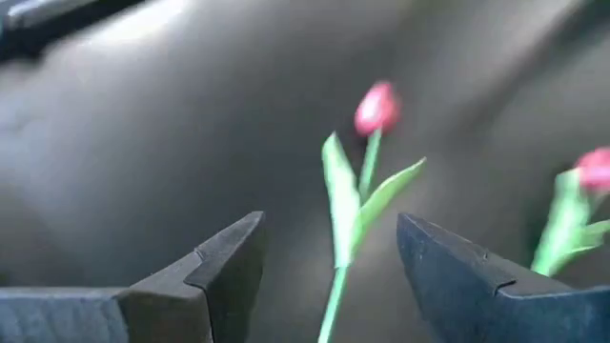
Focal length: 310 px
Operator: Determine whether pixel [176, 99] or pixel [274, 319] is closer to the camera. Reply in plain English.
Robot: Of pixel [274, 319] and pixel [176, 99], the one nearer the lens is pixel [274, 319].
Operator: Determine whether pixel [368, 50] or pixel [125, 95] is closer to the camera. Reply in plain English.
Robot: Weighing pixel [368, 50] against pixel [125, 95] for camera distance, the nearer is pixel [125, 95].
Operator: Which of pixel [237, 240] and pixel [558, 222] is the camera farther from? Reply in plain English.
Robot: Between pixel [558, 222] and pixel [237, 240], the one that lies farther from the camera is pixel [558, 222].
Operator: What is the distance between the camera and pixel [137, 299], in m? Reply in plain English.
Robot: Judging by eye, pixel [137, 299] is 0.037 m from the camera.
Operator: If you stretched a string from pixel [176, 99] straight to pixel [125, 95], how long would it be, in m? Reply in plain English.
Robot: Pixel [125, 95] lies at a distance from pixel [176, 99] of about 0.045 m.
